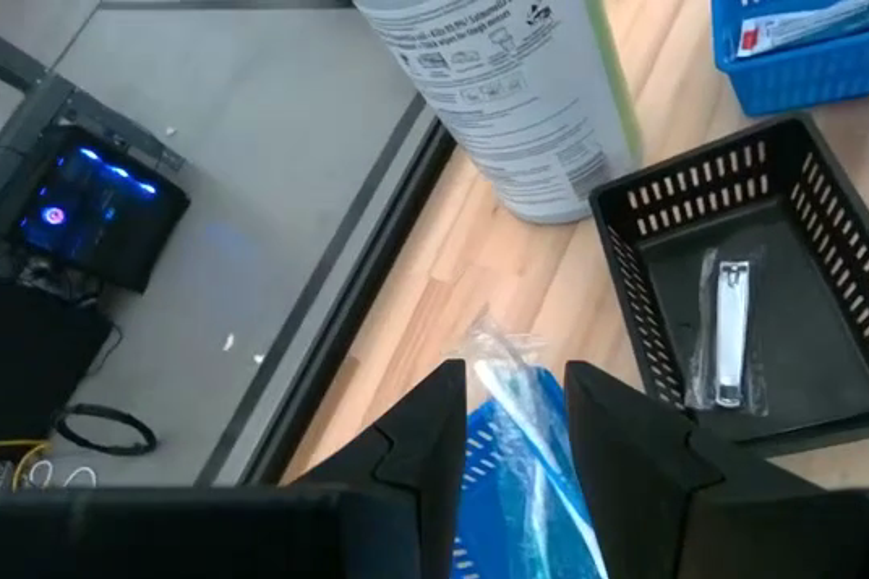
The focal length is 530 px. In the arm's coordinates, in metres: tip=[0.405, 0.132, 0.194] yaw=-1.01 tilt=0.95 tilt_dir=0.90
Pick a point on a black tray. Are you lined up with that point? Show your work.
Black tray: pixel (866, 375)
Where the gripper would land, going straight down: (658, 512)
Gap right in the picture ≈ 0.105 m
Gap up in the picture ≈ 0.053 m
Picture right, in the arm's axes = (cos(yaw), sin(yaw)) = (cos(-1.01), sin(-1.01)) = (0.532, -0.847)
Picture up, in the arm's axes = (-sin(yaw), cos(yaw)) = (0.847, 0.532)
Move = gap right * picture right + gap up * picture up = 0.105 * (0.532, -0.847) + 0.053 * (0.847, 0.532) = (0.101, -0.061) m
New position = tip + move = (0.405, 0.132) + (0.101, -0.061) = (0.506, 0.071) m
Length of the move = sqrt(0.101^2 + (-0.061)^2) = 0.118 m
Lined up (within 0.02 m)? 0.118 >= 0.02, so no
